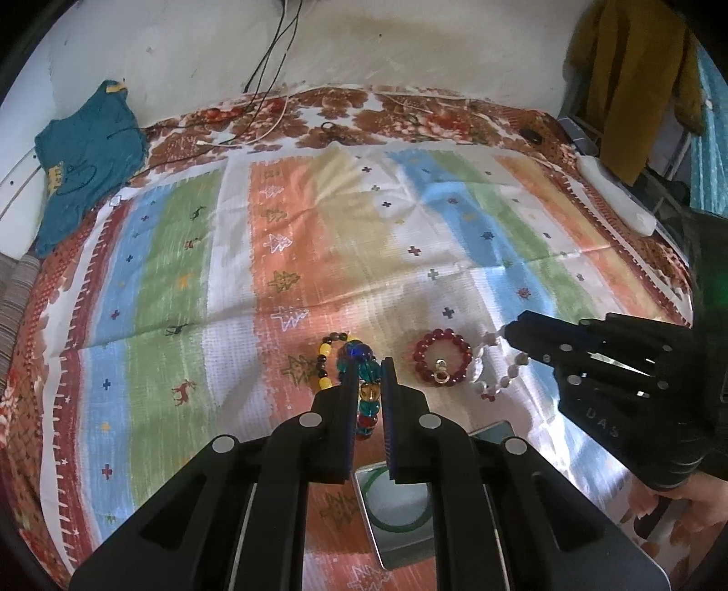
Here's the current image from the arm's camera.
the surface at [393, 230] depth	42 cm
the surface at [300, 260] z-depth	38 cm
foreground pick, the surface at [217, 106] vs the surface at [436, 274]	The surface at [436, 274]
